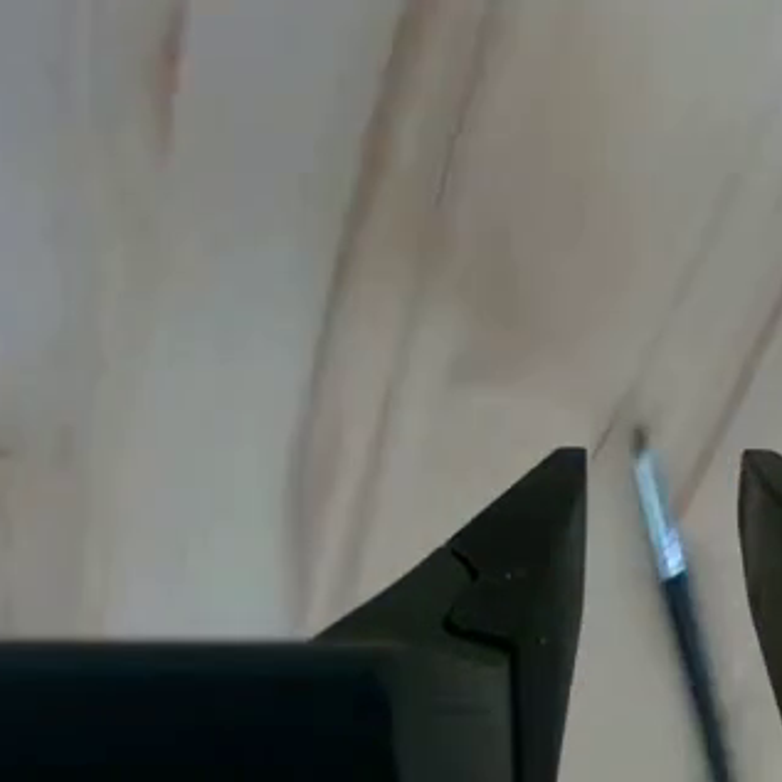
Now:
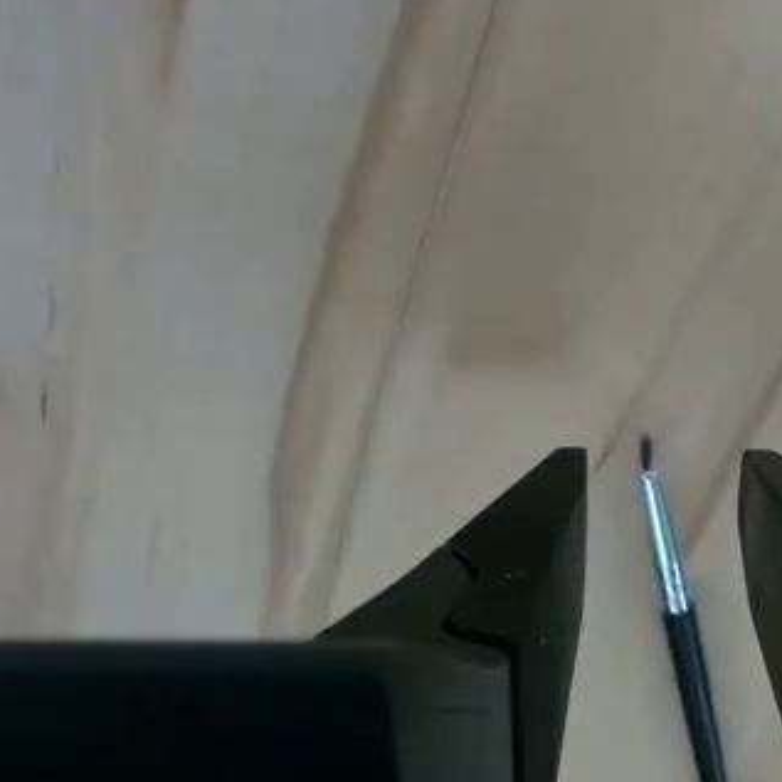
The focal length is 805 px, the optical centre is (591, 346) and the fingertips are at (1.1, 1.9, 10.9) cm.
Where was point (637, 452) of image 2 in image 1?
[631, 438]
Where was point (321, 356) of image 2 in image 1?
[334, 371]
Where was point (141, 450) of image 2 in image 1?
[161, 476]
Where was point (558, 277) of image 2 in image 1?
[553, 284]
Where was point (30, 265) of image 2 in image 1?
[37, 318]
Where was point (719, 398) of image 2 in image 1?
[702, 384]
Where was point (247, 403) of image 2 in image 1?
[263, 421]
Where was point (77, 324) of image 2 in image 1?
[84, 364]
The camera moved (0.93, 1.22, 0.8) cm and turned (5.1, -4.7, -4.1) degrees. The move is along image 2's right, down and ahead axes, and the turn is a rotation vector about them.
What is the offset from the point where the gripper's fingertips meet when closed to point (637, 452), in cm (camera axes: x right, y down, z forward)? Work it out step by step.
In image 1: (631, 438)
Lens distortion: small
Corrected for the turn = (631, 438) rotated by (-5.1, 4.7, 4.1) degrees = (689, 518)
Parallax in y = 518 − 452 = 66 px
Pixels from centre = 518 − 346 = 172 px
Depth = (focal length × move down − pixels from centre × move ahead) ÷ parallax = (805 × 1.22 − 172 × 0.8) ÷ 66 = (982.1 − 137.6) ÷ 66 = 844.5 ÷ 66 = 12.8 cm
Right of the camera = (x − centre x) × depth ÷ focal length = (637 − 591) × 12.8 ÷ 805 = 0.7 cm
Down from the camera = (y − centre y) × depth ÷ focal length = (452 − 346) × 12.8 ÷ 805 = 1.7 cm
From the fingertips = (right, down, depth) − fingertips = (0.7, 1.7, 12.8) − (1.1, 1.9, 10.9) = (-0.4, -0.2, 1.9) cm
Between the fingers? no
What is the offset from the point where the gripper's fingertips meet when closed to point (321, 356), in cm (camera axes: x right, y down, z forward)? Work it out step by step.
In image 1: (334, 371)
Lens distortion: small
Corrected for the turn = (334, 371) rotated by (-5.1, 4.7, 4.1) degrees = (400, 426)
Parallax in x = 400 − 321 = 79 px
Pixels from centre = 400 − 591 = -191 px
Depth = (focal length × move right − pixels from centre × move ahead) ÷ parallax = (805 × 0.93 − (-191) × 0.8) ÷ 79 = (748.65 − (-152.8)) ÷ 79 = 901.45 ÷ 79 = 11.4 cm
Right of the camera = (x − centre x) × depth ÷ focal length = (321 − 591) × 11.4 ÷ 805 = -3.8 cm
Down from the camera = (y − centre y) × depth ÷ focal length = (356 − 346) × 11.4 ÷ 805 = 0.1 cm
From the fingertips = (right, down, depth) − fingertips = (-3.8, 0.1, 11.4) − (1.1, 1.9, 10.9) = (-4.9, -1.8, 0.5) cm
Between the fingers? maybe
